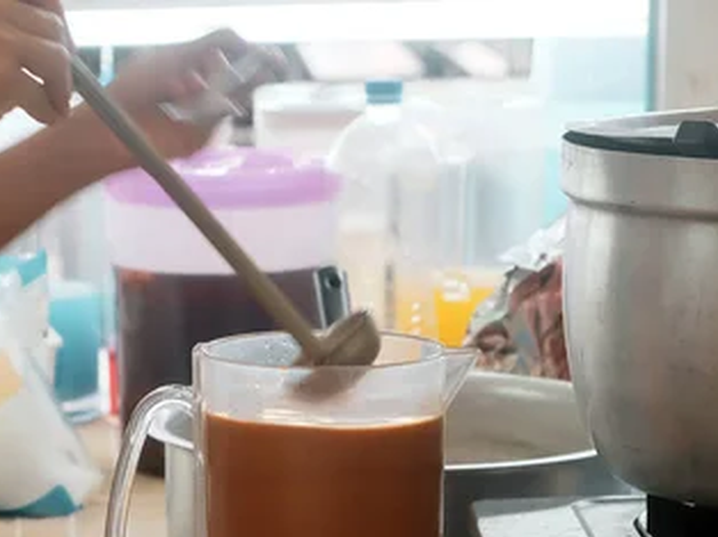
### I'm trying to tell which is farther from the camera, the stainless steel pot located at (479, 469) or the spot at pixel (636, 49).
the spot at pixel (636, 49)

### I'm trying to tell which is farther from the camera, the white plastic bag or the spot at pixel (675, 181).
the white plastic bag

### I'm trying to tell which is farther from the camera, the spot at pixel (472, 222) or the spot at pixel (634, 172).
the spot at pixel (472, 222)

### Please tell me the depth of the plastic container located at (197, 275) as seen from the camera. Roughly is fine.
about 7 feet

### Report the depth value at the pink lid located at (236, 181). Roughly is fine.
about 7 feet

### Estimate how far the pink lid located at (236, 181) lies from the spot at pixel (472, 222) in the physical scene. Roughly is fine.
about 1 foot

